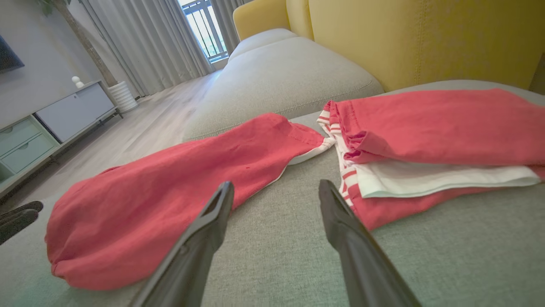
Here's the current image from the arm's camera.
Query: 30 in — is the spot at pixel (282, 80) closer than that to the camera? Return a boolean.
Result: True
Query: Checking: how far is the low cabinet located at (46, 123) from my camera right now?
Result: Roughly 174.2 cm from the viewpoint.
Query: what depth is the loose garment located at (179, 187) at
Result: Depth: 21.0 cm.
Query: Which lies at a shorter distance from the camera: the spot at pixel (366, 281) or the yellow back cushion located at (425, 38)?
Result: The spot at pixel (366, 281) sits closer.
